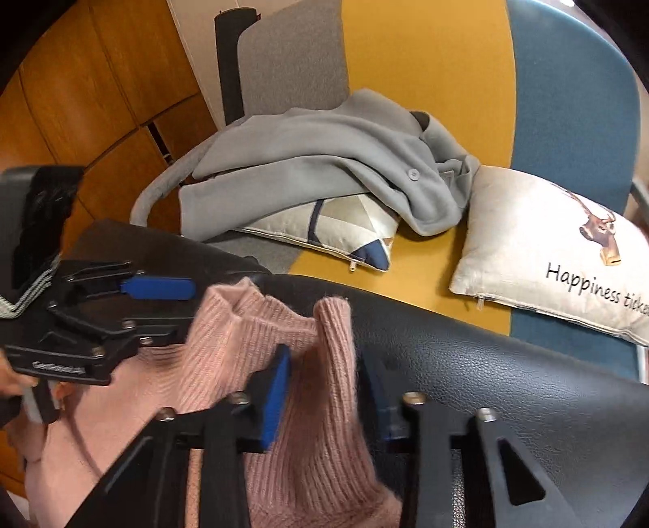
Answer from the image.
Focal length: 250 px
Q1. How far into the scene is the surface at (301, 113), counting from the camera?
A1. 506 mm, roughly.

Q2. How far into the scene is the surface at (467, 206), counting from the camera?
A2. 394 mm, roughly.

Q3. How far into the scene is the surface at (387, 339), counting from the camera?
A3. 138 mm, roughly.

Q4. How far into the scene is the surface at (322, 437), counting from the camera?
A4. 83 mm, roughly.

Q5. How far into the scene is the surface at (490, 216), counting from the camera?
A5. 310 mm, roughly.

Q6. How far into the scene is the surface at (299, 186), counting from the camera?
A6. 381 mm, roughly.

